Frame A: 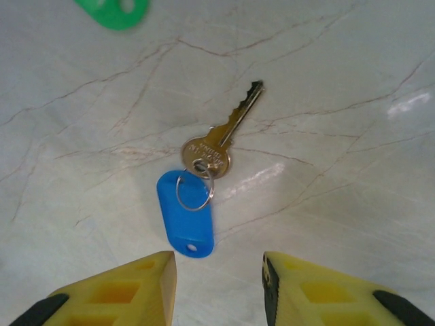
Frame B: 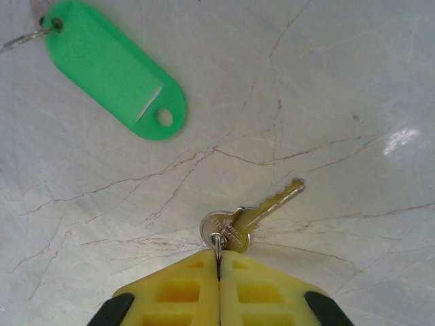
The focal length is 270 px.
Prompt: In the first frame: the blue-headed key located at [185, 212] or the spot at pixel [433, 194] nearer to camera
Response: spot at pixel [433, 194]

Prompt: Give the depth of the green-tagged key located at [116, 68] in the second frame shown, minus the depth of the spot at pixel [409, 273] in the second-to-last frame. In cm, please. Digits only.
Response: -2.4

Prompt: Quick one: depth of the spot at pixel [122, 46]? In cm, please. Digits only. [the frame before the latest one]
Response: 8.7

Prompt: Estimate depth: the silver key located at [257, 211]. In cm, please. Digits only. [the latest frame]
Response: 8.9

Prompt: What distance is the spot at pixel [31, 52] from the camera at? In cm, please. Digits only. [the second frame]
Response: 8.7

